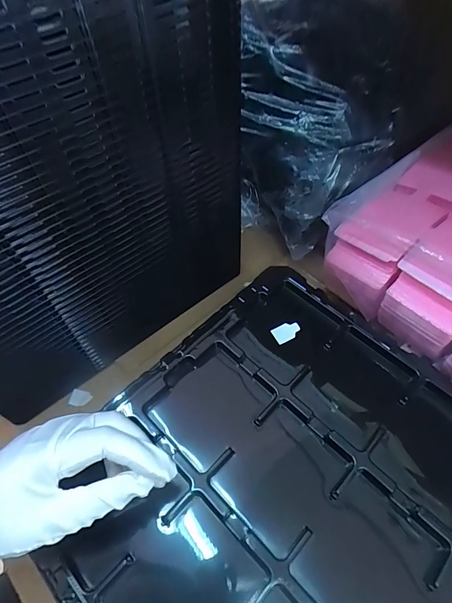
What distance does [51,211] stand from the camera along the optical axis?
0.892 feet

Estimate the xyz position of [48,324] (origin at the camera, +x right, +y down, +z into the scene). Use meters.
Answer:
(-0.165, 0.021, 0.345)

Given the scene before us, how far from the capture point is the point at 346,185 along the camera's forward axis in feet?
1.509

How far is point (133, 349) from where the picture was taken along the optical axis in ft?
1.493

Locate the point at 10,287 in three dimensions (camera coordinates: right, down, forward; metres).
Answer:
(-0.170, -0.011, 0.293)

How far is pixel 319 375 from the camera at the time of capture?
0.631 metres

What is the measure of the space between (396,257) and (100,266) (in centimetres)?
28.7

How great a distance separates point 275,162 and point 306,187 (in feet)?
0.173

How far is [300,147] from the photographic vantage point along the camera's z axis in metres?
0.455

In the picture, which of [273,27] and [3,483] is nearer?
[3,483]

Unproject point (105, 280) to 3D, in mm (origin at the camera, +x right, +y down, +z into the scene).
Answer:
(-116, -21, 356)

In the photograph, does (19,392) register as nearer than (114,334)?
Yes

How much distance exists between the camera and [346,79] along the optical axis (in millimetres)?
444

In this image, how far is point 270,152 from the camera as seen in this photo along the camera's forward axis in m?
0.473

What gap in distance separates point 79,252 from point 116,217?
0.043m

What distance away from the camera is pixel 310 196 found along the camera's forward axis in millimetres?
468

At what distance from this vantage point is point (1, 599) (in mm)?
457

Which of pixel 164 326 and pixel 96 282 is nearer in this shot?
pixel 96 282

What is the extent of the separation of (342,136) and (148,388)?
0.362m

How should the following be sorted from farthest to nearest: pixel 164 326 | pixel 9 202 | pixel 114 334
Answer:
pixel 164 326
pixel 114 334
pixel 9 202

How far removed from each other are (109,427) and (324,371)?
45.6 centimetres

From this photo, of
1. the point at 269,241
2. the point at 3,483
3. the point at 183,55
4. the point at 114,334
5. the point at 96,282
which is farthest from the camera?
the point at 269,241

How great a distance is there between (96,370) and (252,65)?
417mm
